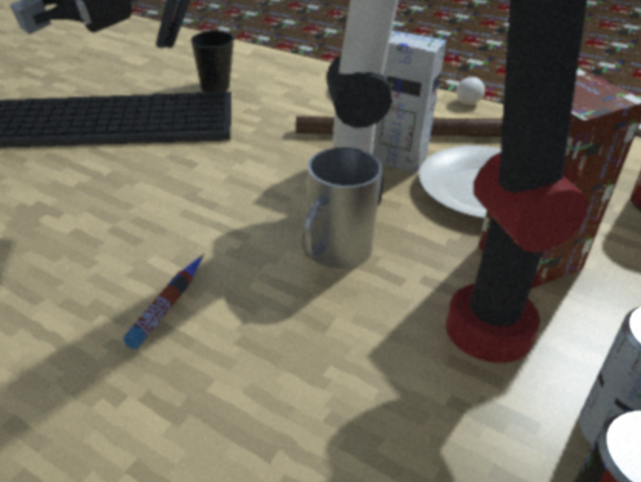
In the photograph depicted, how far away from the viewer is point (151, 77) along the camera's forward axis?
1098mm

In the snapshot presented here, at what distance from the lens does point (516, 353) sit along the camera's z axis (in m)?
0.647

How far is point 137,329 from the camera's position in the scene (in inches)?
24.94

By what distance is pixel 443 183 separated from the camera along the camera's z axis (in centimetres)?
87.2

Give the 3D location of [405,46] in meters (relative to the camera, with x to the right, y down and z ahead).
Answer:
(0.096, -0.227, 0.802)

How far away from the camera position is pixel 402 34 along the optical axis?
0.829 m

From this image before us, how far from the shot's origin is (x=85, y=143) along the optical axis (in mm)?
921

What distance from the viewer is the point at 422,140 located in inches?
34.27

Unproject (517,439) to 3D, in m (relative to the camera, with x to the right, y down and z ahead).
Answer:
(0.160, 0.165, 0.592)

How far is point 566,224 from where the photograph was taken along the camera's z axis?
566mm
